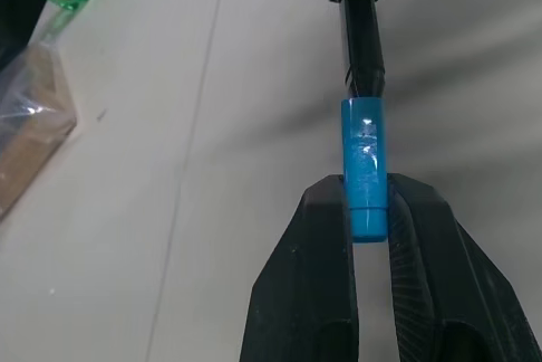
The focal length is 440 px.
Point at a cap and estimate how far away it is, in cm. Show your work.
Position in the image: (365, 168)
Edge pixels: (361, 97), (367, 241)
Size in the image = √((367 - 361)² + (241 - 97)²) = 144 px
True size ≈ 3.3 cm
Depth = focal length × true size / size in the image = 440 × 3.3 / 144 = 10.1 cm
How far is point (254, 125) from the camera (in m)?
0.235
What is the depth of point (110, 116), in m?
0.353
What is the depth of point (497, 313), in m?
0.062
